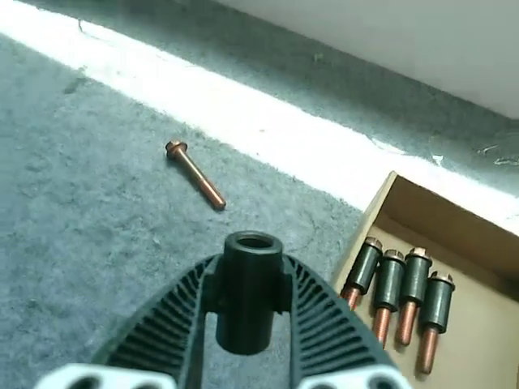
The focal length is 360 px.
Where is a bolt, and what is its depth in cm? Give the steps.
Pixel: (195, 173)
Edge pixels: (168, 141), (225, 203)
Size in the image = sqrt((225 - 168)^2 + (203 - 141)^2) = 84 px
Physical size: about 7.6 cm
Depth = focal length * physical size / size in the image = 360 * 7.6 / 84 = 32.6 cm
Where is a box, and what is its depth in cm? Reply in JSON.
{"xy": [478, 268], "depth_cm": 31.2}
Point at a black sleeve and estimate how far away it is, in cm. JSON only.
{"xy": [250, 290], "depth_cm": 11.7}
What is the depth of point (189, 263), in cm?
27.8
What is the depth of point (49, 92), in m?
0.352
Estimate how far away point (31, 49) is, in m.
0.381
